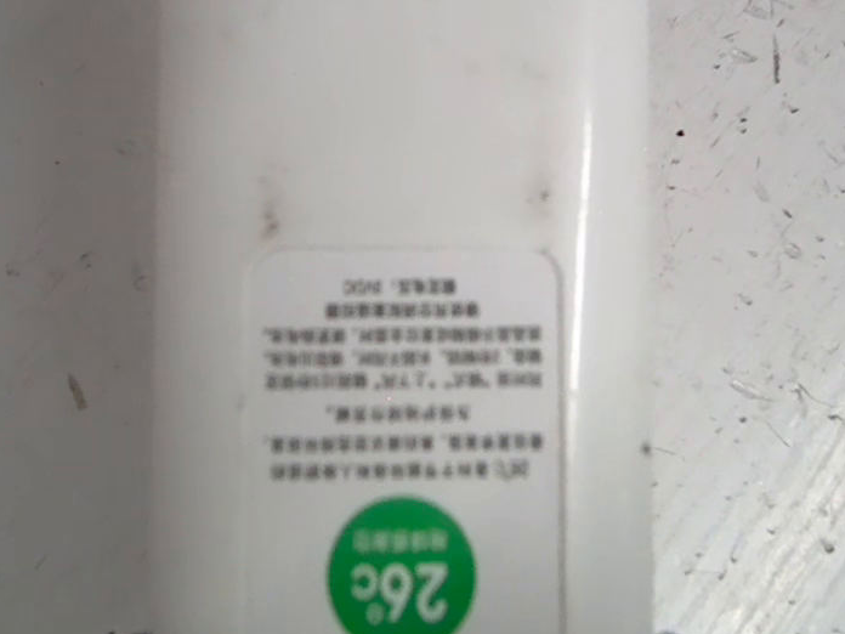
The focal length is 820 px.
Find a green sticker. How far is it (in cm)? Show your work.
Pixel: (398, 554)
Endpoints: (328, 577), (475, 577)
Size in the image = 475 - 328 = 147 px
Actual size ≈ 1.5 cm
Depth = focal length * actual size / size in the image = 820 * 1.5 / 147 = 8.4 cm
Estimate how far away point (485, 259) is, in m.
0.085
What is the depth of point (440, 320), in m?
0.084
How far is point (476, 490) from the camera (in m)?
0.083
